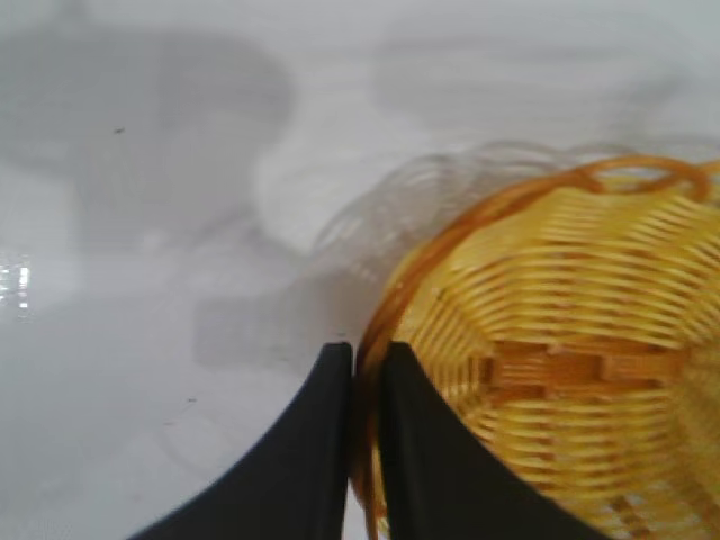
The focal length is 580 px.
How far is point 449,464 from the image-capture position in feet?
0.25

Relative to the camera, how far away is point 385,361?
0.11 m

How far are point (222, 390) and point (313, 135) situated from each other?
9.1 centimetres

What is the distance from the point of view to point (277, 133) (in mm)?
191

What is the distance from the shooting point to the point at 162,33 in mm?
181

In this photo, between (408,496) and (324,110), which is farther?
(324,110)

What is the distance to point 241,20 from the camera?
18.5cm

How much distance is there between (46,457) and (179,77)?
129mm

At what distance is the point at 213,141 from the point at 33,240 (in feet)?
0.21

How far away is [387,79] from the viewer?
0.20 m

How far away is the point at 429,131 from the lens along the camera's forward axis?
0.20 metres

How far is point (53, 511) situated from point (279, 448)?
0.15 metres

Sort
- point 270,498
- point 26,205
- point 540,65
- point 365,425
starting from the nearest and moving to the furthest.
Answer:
point 270,498 < point 365,425 < point 26,205 < point 540,65

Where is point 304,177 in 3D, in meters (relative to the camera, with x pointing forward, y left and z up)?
(0.194, 0.021, 0.026)

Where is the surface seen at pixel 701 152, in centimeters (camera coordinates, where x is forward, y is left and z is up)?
(22.1, -12.6, 3.9)

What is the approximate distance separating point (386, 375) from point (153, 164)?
4.69 inches

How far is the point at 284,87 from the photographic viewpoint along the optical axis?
19.0 cm

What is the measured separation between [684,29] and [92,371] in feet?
0.79

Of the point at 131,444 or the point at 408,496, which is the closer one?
the point at 408,496

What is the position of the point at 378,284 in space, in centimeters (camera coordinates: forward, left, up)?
(20.4, -0.4, -1.0)

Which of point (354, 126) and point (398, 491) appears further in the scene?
point (354, 126)

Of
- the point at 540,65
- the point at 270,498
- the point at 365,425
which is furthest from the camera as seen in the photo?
the point at 540,65

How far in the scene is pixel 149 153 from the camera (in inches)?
7.26
